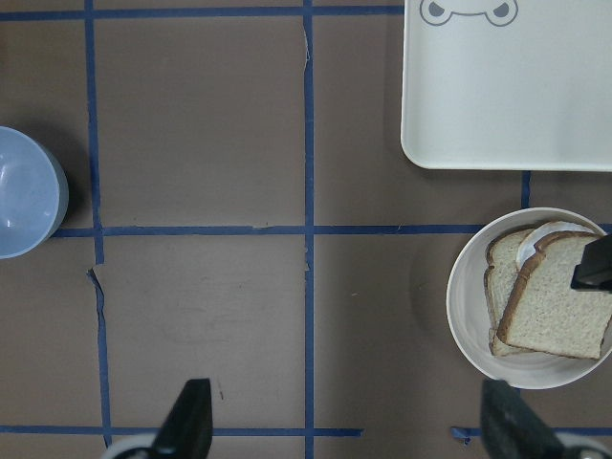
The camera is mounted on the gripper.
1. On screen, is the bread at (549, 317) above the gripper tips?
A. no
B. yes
B
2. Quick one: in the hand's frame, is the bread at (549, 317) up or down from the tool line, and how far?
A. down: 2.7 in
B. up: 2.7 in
A
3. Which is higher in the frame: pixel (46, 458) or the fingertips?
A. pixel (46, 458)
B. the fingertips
B
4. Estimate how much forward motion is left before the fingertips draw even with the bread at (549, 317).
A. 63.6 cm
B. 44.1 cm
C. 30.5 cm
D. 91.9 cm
C
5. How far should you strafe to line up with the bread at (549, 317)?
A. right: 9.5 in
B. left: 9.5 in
A
